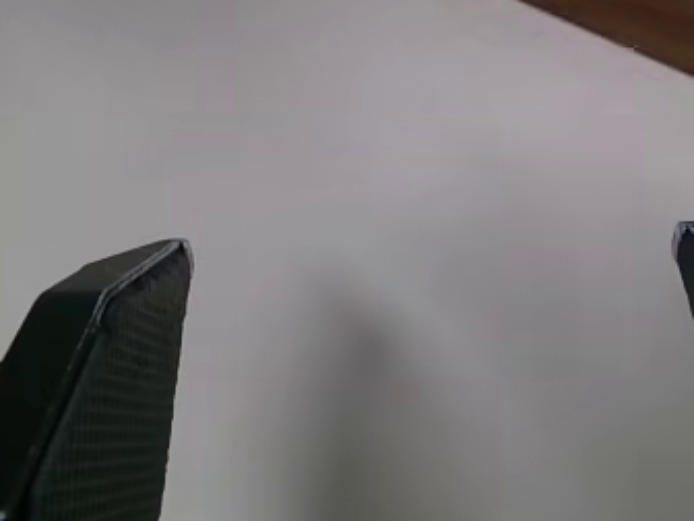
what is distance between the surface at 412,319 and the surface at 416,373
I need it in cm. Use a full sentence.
The surface at 412,319 and the surface at 416,373 sit about 1.2 cm from each other.

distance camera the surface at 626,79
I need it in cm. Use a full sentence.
Along the camera's viewing axis, the surface at 626,79 is 19.8 cm out.

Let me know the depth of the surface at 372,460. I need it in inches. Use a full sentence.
The surface at 372,460 is at a depth of 5.9 in.

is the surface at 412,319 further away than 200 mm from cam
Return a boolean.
False

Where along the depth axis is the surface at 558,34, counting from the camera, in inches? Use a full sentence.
In camera coordinates, the surface at 558,34 has a depth of 8.2 in.

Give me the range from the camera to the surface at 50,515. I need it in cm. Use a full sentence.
The depth of the surface at 50,515 is 6.3 cm.

